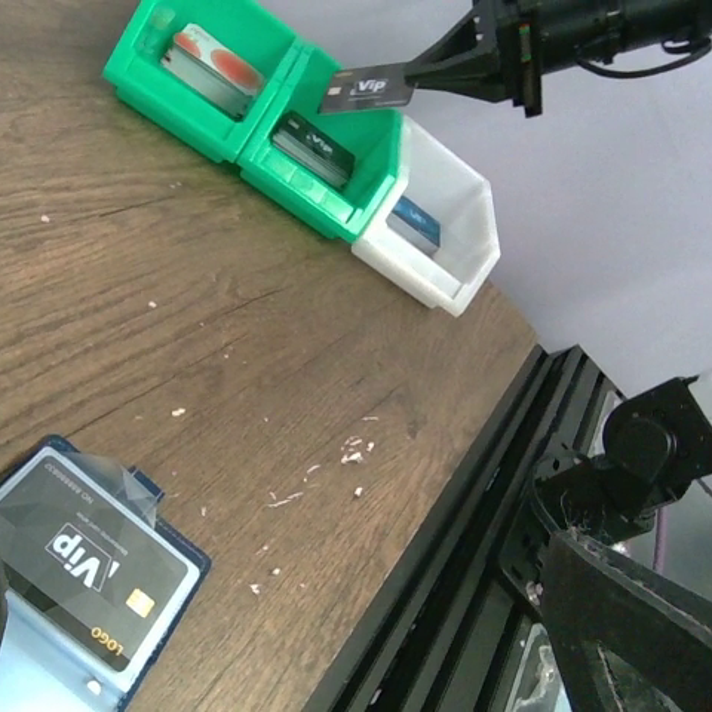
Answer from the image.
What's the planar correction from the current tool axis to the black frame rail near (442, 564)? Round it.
Right by 11 cm / down by 22 cm
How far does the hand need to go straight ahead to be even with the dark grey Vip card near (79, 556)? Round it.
12 cm
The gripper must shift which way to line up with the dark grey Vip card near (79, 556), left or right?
Left
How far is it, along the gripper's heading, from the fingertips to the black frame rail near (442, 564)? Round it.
22 cm
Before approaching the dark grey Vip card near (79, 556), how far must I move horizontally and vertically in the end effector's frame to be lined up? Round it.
Left by 8 cm / down by 11 cm
